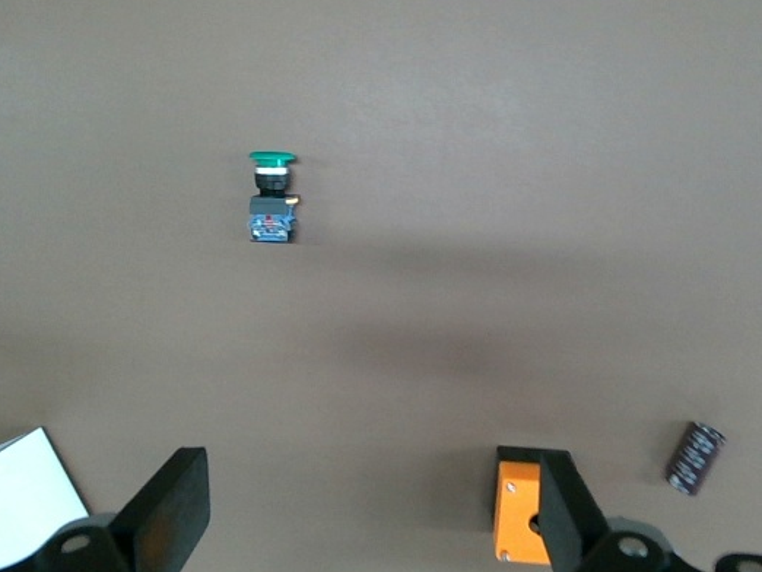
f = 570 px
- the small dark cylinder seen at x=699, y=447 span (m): 0.065
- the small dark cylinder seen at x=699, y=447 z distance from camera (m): 0.512
